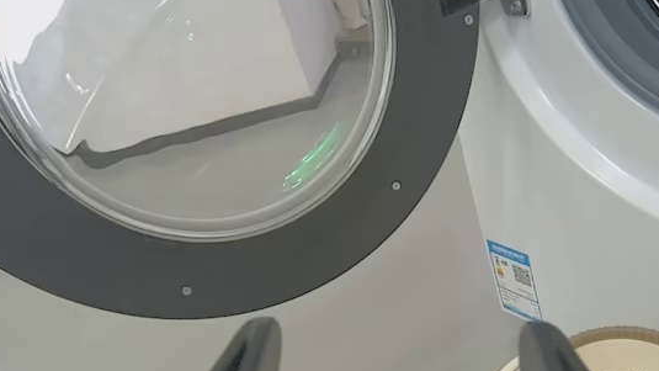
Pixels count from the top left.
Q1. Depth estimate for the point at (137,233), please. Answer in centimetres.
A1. 47.1 centimetres

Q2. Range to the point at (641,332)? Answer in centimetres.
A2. 47.9 centimetres

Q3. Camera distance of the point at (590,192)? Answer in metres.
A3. 0.512 metres

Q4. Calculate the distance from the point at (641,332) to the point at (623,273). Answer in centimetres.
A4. 6.3 centimetres

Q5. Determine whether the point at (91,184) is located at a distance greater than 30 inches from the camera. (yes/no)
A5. no

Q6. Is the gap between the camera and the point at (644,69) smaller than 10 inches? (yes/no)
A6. no

